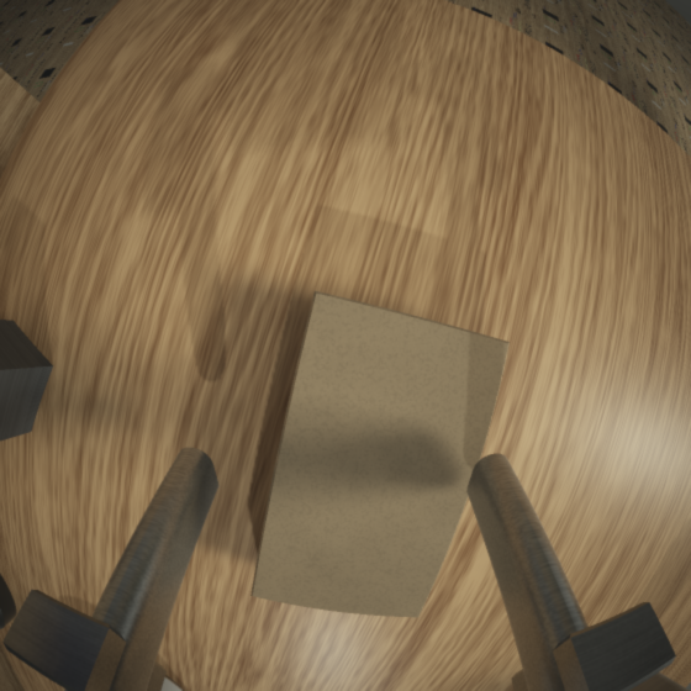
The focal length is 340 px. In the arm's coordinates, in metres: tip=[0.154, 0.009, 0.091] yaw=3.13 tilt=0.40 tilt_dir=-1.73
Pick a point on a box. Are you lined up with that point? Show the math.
Box: pixel (374, 458)
Spot straight below the gripper: (342, 472)
Error right in the image ≈ 0.010 m
Error up in the image ≈ 0.005 m
Image right, in the arm's axes = (cos(yaw), sin(yaw)) = (cos(3.13), sin(3.13)) = (-1.000, 0.012)
Image up, in the arm's axes = (-sin(yaw), cos(yaw)) = (-0.012, -1.000)
Move = error right · image right + error up · image up = 0.010 · (-1.000, 0.012) + 0.005 · (-0.012, -1.000) = (-0.010, -0.005) m
New position = tip + move = (0.154, 0.009) + (-0.010, -0.005) = (0.144, 0.004) m
Distance to move = √((-0.010)² + (-0.005)²) = 0.011 m
Lined up (within 0.02 m)? 0.011 < 0.02, so yes
